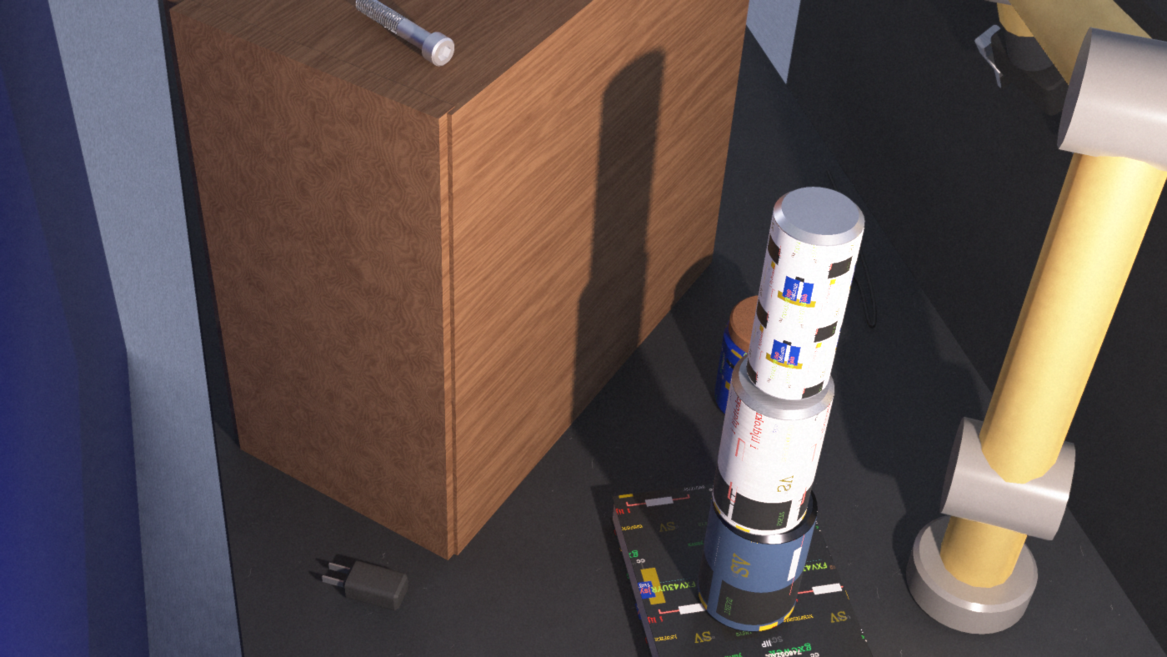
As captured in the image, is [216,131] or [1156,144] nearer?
[1156,144]

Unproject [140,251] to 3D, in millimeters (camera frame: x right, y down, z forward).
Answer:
(-722, -126, 2375)

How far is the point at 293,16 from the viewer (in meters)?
0.93

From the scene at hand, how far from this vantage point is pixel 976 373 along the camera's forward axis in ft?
4.33

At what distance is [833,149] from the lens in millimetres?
2075

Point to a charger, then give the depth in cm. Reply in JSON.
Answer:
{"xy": [371, 584], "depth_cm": 109.2}

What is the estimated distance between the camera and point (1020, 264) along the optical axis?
1.63 meters

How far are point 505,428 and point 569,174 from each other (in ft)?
0.69

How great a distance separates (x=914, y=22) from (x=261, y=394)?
3.338 feet

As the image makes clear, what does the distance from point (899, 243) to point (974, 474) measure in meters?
0.93

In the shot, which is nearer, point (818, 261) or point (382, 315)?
point (818, 261)

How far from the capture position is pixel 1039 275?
0.93 meters

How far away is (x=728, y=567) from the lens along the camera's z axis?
102.6cm

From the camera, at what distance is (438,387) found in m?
1.01

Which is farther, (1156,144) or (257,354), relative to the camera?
(257,354)

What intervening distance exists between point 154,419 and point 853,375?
1.18 meters

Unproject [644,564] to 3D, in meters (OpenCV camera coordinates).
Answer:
(0.047, 0.180, 1.109)

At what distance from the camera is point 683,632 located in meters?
1.06
